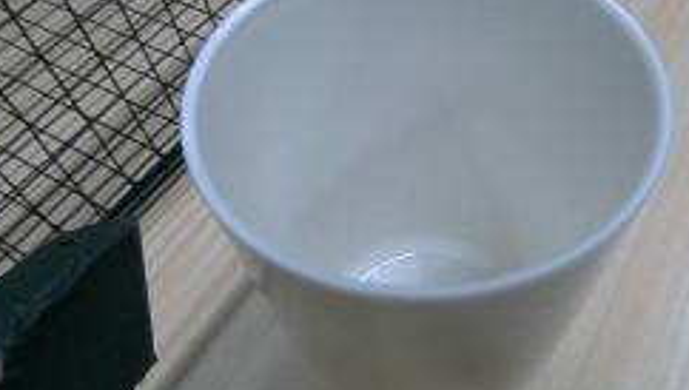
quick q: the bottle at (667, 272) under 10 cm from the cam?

I don't see any bottle in this image.

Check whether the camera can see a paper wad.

No

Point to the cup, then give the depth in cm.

(431, 186), 16.1 cm

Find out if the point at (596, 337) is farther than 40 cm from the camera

No

